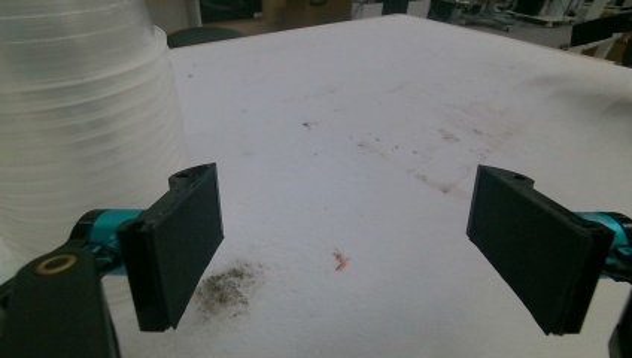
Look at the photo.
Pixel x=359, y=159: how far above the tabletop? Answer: 0.000 m
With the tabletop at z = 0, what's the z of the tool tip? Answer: 0.052 m
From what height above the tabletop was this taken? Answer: 0.126 m
